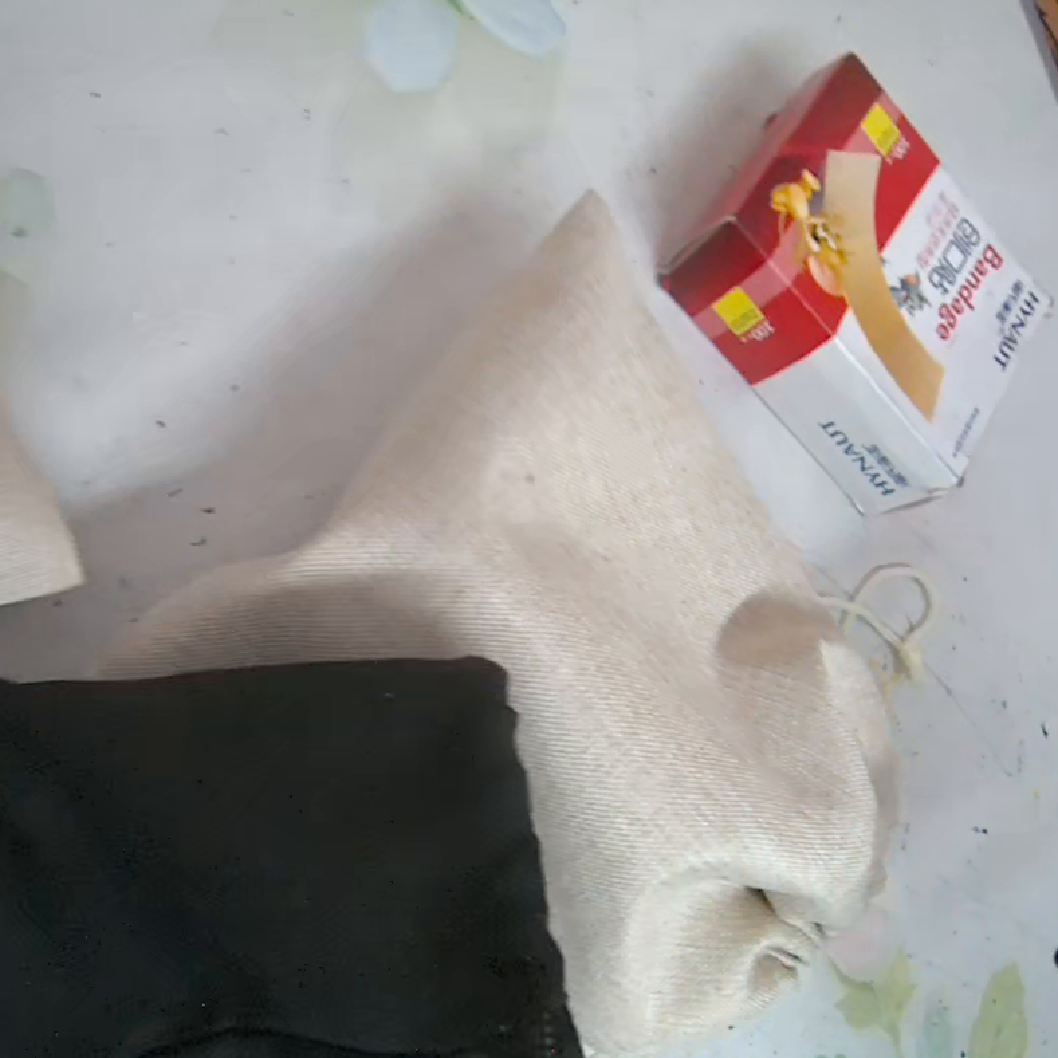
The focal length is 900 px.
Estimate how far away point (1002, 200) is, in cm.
45.2
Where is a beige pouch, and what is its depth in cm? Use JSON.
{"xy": [547, 530], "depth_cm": 24.4}
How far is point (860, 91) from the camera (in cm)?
36.0
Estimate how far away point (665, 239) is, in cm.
37.0
